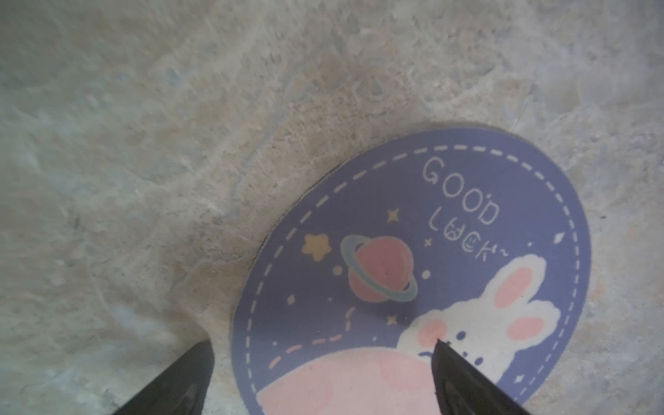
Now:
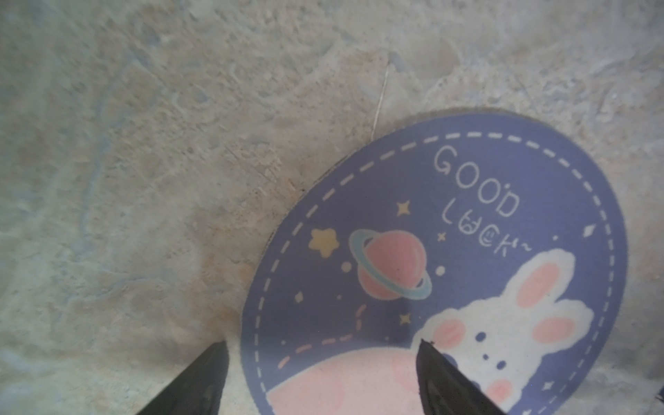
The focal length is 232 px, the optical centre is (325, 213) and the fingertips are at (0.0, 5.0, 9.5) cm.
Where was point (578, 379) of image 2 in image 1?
[545, 372]
